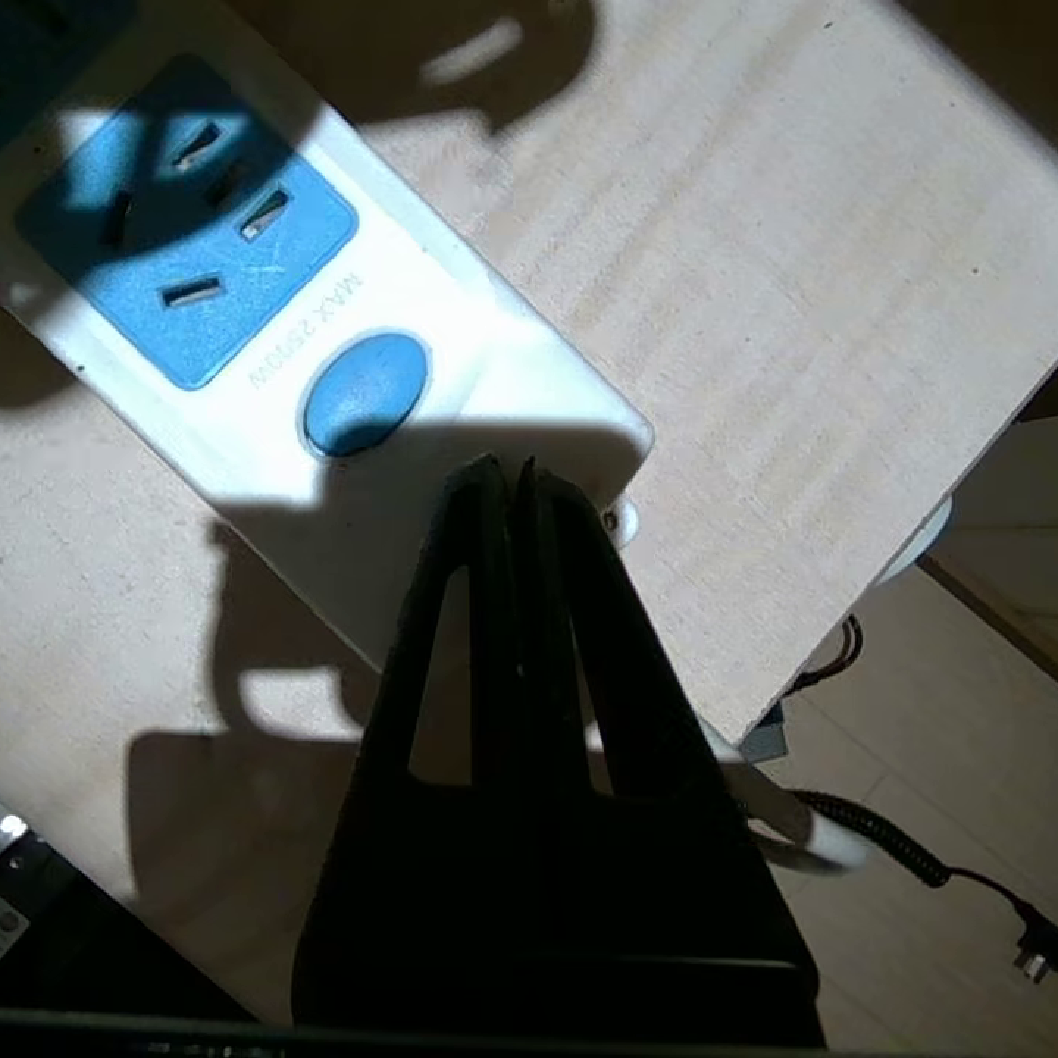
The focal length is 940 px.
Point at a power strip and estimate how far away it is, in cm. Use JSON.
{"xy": [303, 325], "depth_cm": 14.2}
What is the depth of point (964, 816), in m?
0.982
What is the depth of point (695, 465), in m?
0.175
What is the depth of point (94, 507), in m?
0.169
